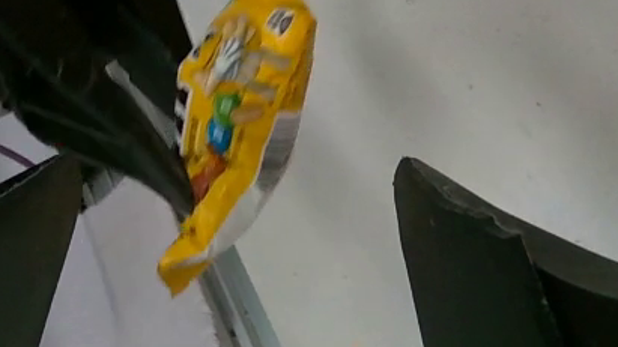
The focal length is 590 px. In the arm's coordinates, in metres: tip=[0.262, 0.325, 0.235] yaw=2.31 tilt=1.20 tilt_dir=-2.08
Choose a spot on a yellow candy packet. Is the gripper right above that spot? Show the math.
Yellow candy packet: pixel (242, 80)
Going straight down, the gripper lands at: (507, 196)
Error right in the image ≈ -0.018 m
Error up in the image ≈ 0.030 m
Image right, in the arm's axes = (cos(yaw), sin(yaw)) = (cos(2.31), sin(2.31)) = (-0.674, 0.739)
Image up, in the arm's axes = (-sin(yaw), cos(yaw)) = (-0.739, -0.674)
Move = error right × image right + error up × image up = -0.018 × (-0.674, 0.739) + 0.030 × (-0.739, -0.674) = (-0.010, -0.034) m
New position = tip + move = (0.262, 0.325) + (-0.010, -0.034) = (0.252, 0.291) m
Distance to move = √((-0.010)² + (-0.034)²) = 0.035 m
Lined up (within 0.02 m)? 0.035 ≥ 0.02, so no
